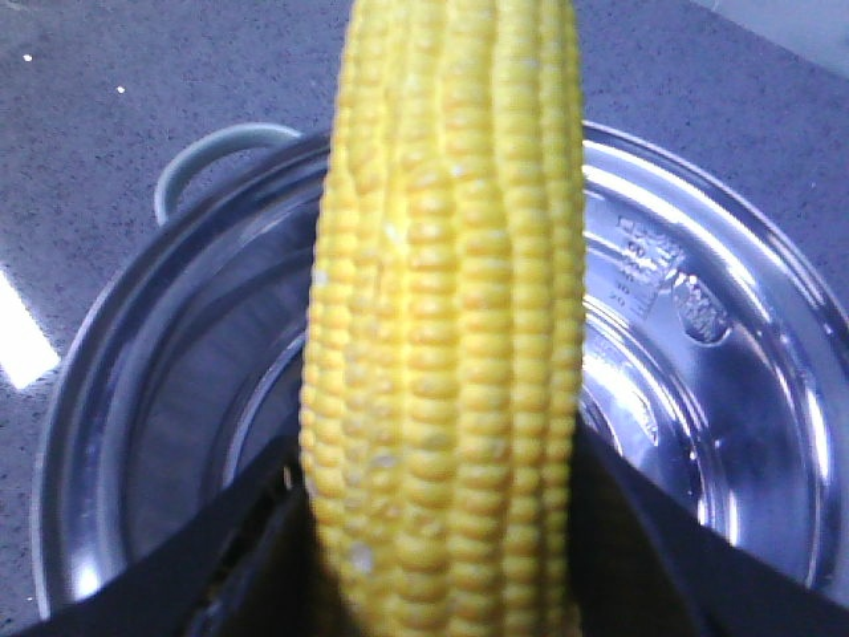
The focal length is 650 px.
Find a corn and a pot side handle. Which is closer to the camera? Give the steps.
Corn: pixel (445, 332), depth ≈ 9.6 cm
Pot side handle: pixel (212, 153), depth ≈ 26.8 cm
Comparison: 9.6 < 26.8
Closer to the camera: corn
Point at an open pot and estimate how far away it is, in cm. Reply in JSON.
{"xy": [120, 372], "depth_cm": 20.7}
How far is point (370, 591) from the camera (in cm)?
9.2
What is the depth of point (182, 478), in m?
0.22
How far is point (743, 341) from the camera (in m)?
0.22
